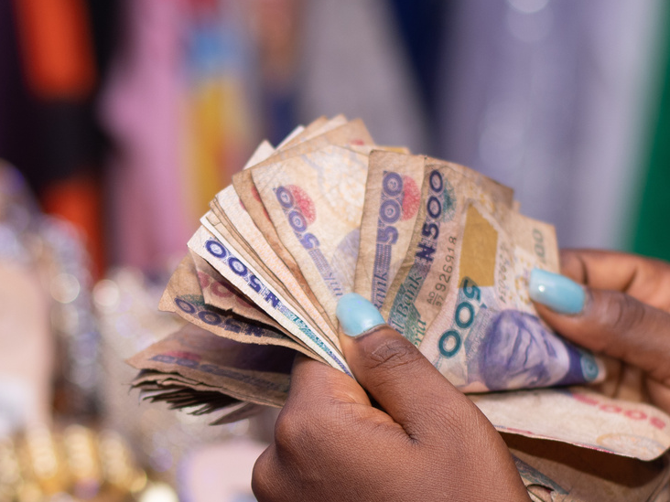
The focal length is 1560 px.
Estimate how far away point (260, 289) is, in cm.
51.4
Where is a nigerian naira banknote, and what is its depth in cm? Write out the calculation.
Position in the image: (461, 276)
Opposite edges: (372, 154), (547, 386)
Size in pixels = √((547 − 372)² + (386 − 154)²) = 291 px
Physical size ≈ 10.1 cm
Distance = focal length × physical size / size in pixels = 1560 × 10.1 / 291 = 54.1 cm
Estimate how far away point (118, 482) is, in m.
0.883
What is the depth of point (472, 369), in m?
0.542
